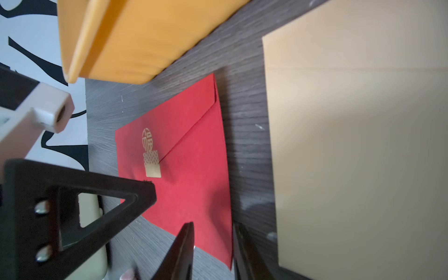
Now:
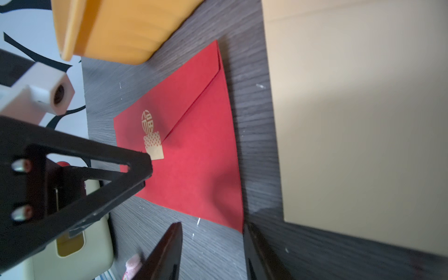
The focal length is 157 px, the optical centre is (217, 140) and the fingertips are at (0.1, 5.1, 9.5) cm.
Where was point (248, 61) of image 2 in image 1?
[248, 100]
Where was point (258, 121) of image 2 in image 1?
[256, 160]
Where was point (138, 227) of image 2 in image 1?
[134, 241]
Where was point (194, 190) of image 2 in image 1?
[187, 214]
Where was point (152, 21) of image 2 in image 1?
[156, 52]
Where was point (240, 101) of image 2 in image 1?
[239, 137]
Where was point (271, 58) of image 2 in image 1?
[271, 102]
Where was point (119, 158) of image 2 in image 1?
[128, 189]
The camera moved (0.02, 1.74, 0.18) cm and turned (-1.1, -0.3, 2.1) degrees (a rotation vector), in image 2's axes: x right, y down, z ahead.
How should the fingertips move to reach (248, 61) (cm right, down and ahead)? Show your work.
Same point in image 1: (248, 100)
Lens distortion: small
Without the rotation = (248, 100) rotated by (1.1, 0.3, -2.1) degrees = (247, 96)
Parallax in y = 96 − 61 = 35 px
Pixels from centre = 96 − 140 = -44 px
Depth = (focal length × move down − pixels from centre × move ahead) ÷ parallax = (157 × 1.74 − (-44) × 0.18) ÷ 35 = (273.18 − (-7.92)) ÷ 35 = 281.1 ÷ 35 = 8.0 cm
Right of the camera ≈ 1.6 cm
Down from the camera ≈ -3.8 cm
From the fingertips = (right, down, depth) − fingertips = (1.6, -3.8, 8.0) − (0.1, 5.1, 9.5) = (1.5, -8.9, -1.5) cm
Between the fingers? no
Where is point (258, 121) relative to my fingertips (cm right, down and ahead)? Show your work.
Same point in image 1: (256, 160)
Lens distortion: small, but non-square pixels can throw off triangulation
Depth ≈ 8.6 cm
Right of the camera = (x − centre x) × depth ÷ focal length = (258 − 217) × 8.6 ÷ 157 = 2.2 cm
Down from the camera = (y − centre y) × depth ÷ focal length = (121 − 140) × 8.6 ÷ 157 = -1.0 cm
From the fingertips = (right, down, depth) − fingertips = (2.2, -1.0, 8.6) − (0.1, 5.1, 9.5) = (2.1, -6.1, -0.9) cm
Between the fingers? no
